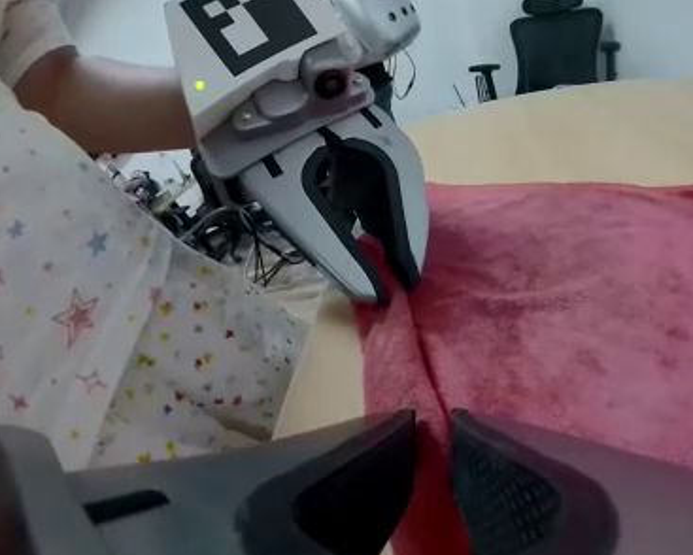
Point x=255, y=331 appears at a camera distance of 210 mm.
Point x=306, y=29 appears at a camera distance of 122 mm.
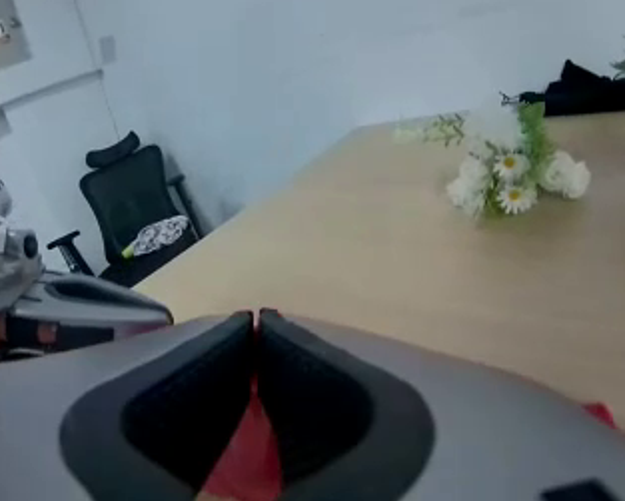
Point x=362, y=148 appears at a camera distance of 662 mm.
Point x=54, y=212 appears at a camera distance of 1365 mm.
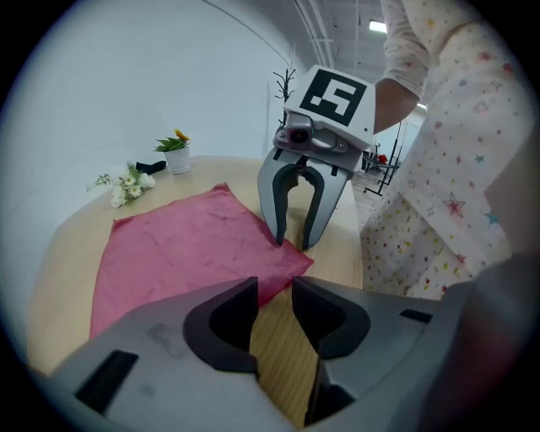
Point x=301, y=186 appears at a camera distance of 320 mm.
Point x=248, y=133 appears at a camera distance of 1213 mm.
